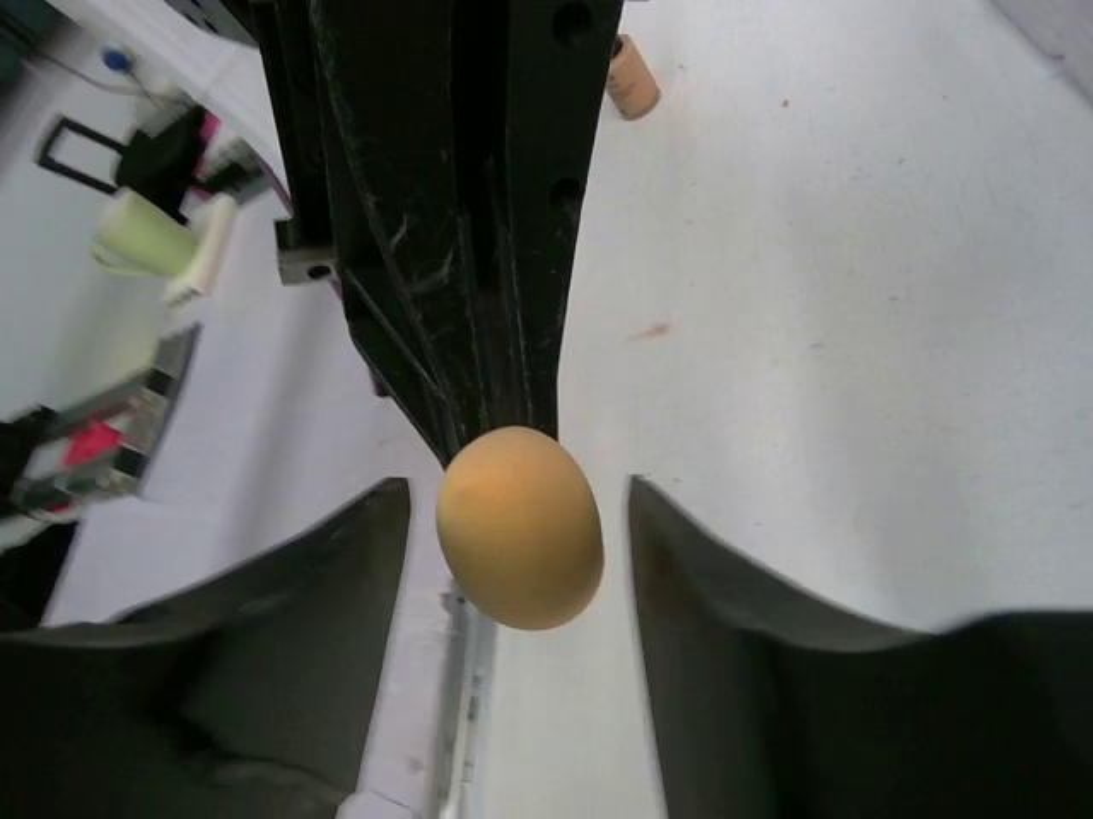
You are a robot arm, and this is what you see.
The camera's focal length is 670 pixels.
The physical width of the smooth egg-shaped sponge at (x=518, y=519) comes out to 3.0 cm.
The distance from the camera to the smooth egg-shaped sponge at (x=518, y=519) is 11.9 cm.
